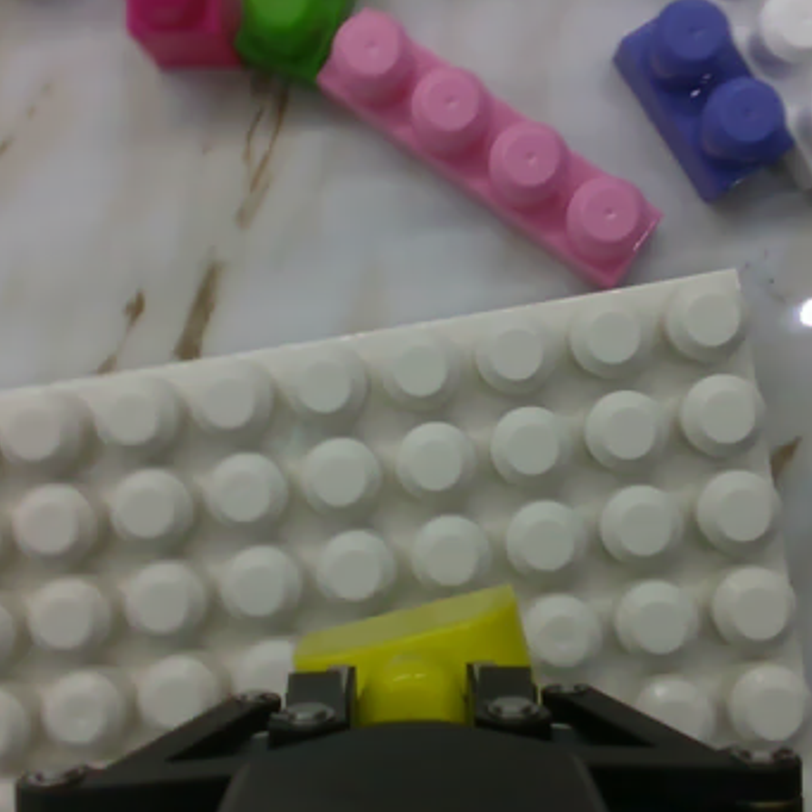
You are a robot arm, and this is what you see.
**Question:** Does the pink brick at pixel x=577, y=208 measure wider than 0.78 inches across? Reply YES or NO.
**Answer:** YES

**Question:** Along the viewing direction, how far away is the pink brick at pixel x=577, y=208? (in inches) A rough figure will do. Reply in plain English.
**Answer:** It's roughly 14 inches from the lens.

